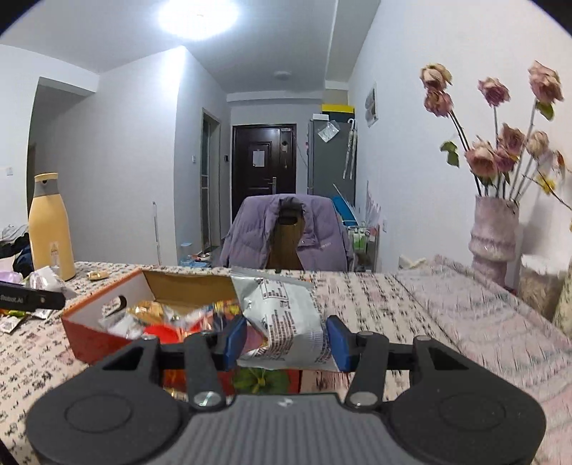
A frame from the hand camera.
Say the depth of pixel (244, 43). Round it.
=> Somewhere near 2.4 metres.
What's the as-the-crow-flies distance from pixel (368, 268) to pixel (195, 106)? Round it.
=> About 2.8 metres.
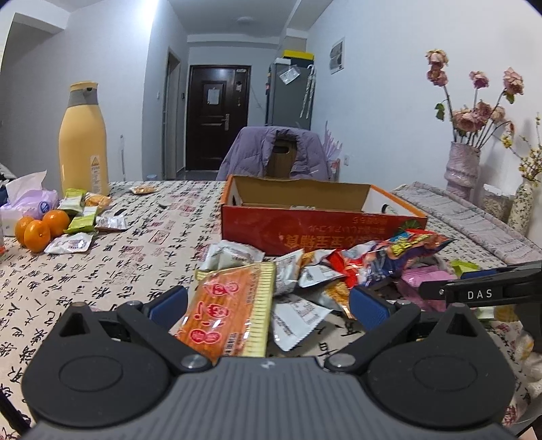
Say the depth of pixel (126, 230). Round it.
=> Somewhere near 0.4 metres.
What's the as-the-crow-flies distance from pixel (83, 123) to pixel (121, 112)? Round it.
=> About 2.4 metres.
